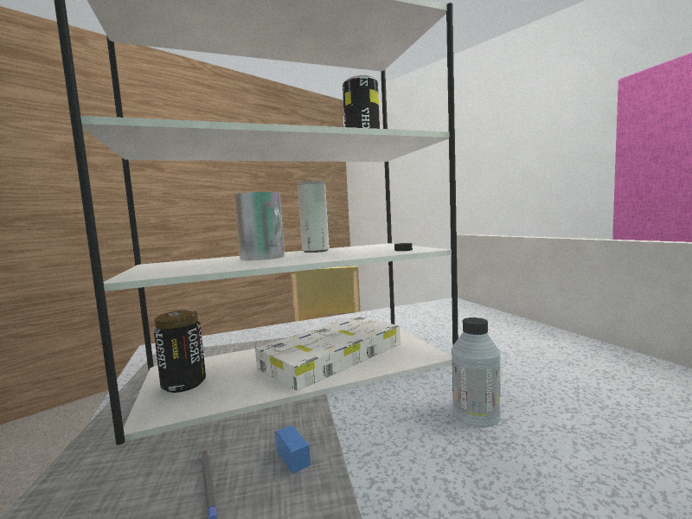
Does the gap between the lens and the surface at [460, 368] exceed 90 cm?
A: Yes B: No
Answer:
B
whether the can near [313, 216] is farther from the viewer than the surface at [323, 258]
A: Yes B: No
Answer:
A
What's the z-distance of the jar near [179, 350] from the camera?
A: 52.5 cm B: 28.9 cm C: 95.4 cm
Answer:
A
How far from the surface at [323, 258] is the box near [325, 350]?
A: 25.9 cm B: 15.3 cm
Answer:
B
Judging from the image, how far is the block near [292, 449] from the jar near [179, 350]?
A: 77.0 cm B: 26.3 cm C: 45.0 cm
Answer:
B
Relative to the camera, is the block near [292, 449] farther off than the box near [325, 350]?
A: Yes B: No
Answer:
B
